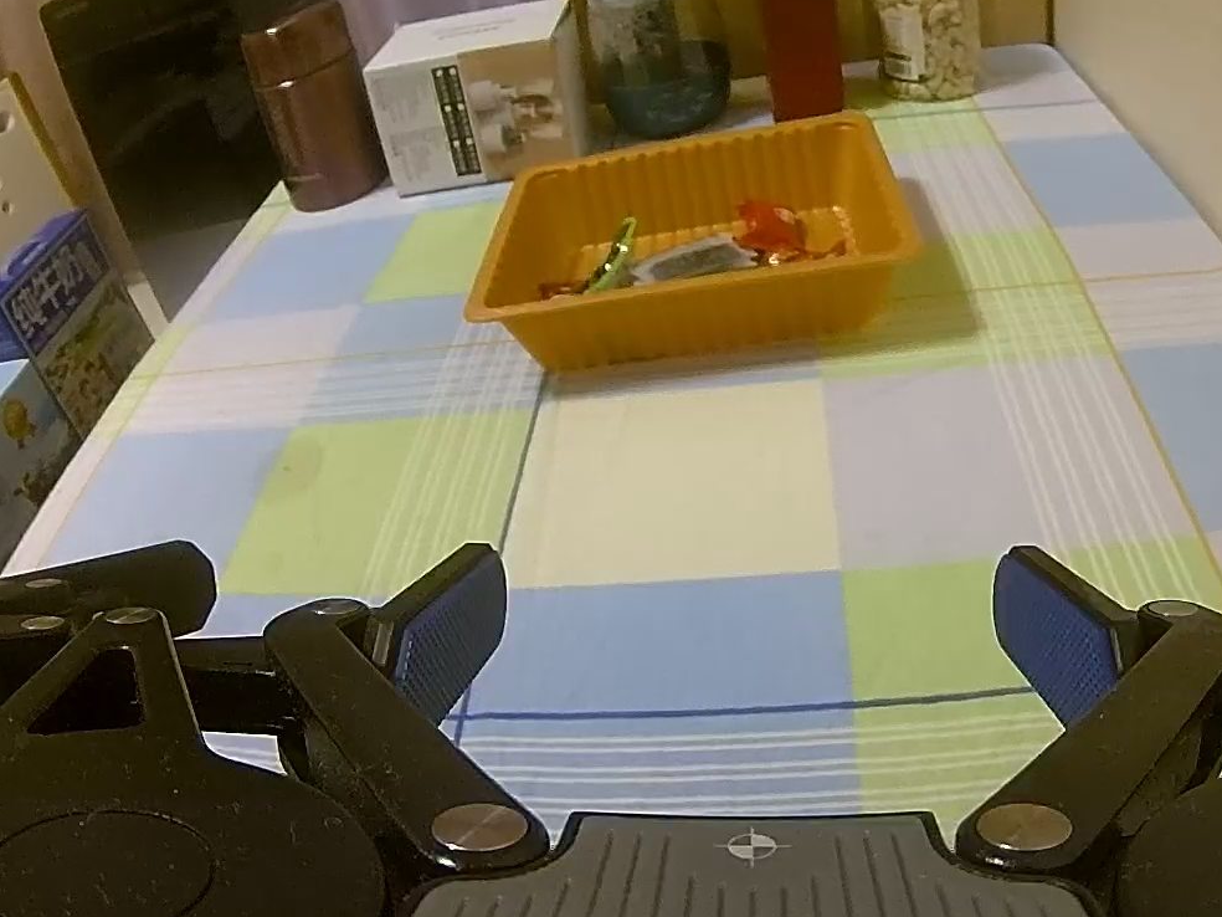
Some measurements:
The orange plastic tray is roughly 27.2 centimetres across.
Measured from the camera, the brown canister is 78.6 centimetres away.
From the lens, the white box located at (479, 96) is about 79.1 centimetres away.
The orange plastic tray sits 69.4 centimetres from the camera.
